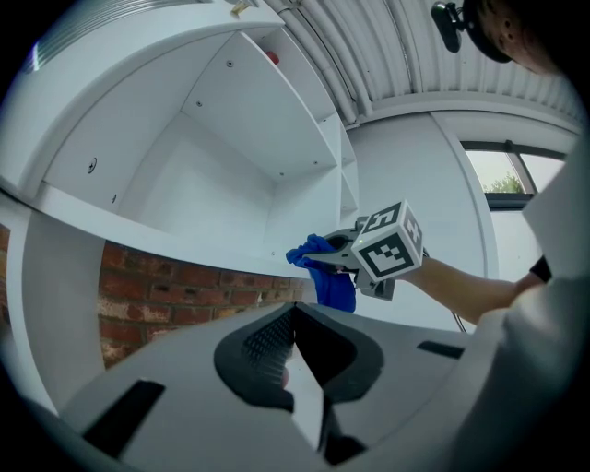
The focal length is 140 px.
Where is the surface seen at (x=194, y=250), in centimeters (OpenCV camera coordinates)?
(-7.4, 1.1, 9.0)

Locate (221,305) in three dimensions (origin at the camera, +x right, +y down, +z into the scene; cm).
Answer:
(-22.7, 22.3, 38.1)

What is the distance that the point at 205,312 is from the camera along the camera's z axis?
0.336 m

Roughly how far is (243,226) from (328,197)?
0.255 meters

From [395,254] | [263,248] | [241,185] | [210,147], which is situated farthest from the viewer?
[263,248]

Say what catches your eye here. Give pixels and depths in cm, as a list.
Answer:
- brick strip [185, 296]: 29.8 cm

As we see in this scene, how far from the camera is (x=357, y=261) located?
184 millimetres

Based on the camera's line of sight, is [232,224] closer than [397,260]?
No

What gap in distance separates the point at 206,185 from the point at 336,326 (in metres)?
0.380

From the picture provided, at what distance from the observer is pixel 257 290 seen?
504 mm

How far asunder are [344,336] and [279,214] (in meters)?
0.411

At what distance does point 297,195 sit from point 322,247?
0.754ft

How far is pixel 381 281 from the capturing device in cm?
21.2

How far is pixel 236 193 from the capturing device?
37.6cm

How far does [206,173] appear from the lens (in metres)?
0.300

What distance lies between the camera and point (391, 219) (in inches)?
5.59

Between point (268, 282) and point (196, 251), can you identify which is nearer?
point (196, 251)

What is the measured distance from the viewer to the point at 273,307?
0.319 ft
